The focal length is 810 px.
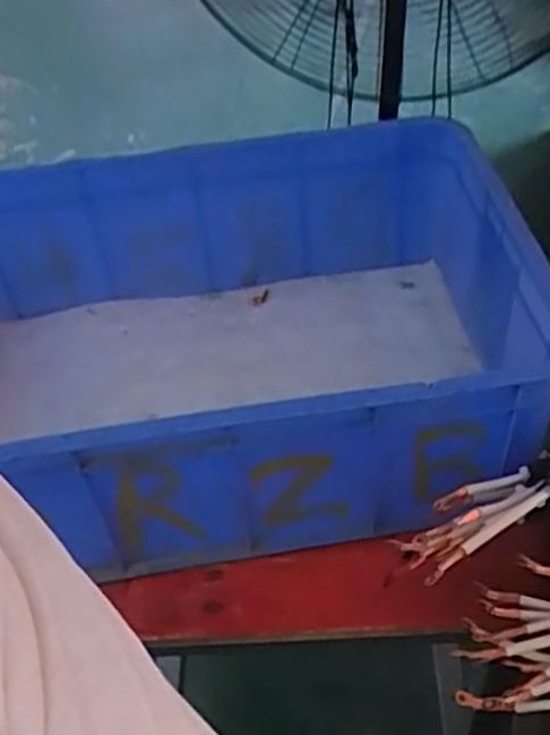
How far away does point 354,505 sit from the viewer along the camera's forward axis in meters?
0.754

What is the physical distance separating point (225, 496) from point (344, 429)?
0.437 ft

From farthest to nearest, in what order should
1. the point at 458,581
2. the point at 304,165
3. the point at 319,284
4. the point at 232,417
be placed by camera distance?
the point at 319,284 → the point at 304,165 → the point at 458,581 → the point at 232,417

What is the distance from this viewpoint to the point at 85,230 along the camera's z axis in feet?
3.184

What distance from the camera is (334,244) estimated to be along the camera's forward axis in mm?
1003

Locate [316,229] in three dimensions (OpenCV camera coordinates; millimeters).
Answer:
(51, -160, 991)

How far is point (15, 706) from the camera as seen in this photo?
0.691 feet

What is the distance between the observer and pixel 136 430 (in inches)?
24.96

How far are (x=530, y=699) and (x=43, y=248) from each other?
0.716 metres

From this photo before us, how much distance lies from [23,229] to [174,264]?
6.72 inches

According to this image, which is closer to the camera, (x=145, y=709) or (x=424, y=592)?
(x=145, y=709)

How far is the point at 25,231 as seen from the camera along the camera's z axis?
0.967 meters

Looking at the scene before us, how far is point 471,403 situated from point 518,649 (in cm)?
20.1

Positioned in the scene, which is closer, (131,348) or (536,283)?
(536,283)

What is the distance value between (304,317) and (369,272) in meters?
0.119

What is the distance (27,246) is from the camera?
97.4 centimetres

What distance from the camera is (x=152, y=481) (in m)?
0.681

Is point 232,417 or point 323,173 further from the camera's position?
point 323,173

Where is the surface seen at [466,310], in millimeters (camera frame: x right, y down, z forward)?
(222, -63, 937)

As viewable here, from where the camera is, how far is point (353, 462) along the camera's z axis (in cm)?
70.2

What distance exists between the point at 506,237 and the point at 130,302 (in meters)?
0.453

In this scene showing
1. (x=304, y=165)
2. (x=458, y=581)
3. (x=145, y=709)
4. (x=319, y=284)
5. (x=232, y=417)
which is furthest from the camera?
(x=319, y=284)

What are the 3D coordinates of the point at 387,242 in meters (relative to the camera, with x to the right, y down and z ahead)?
(0.138, -0.148, 1.003)
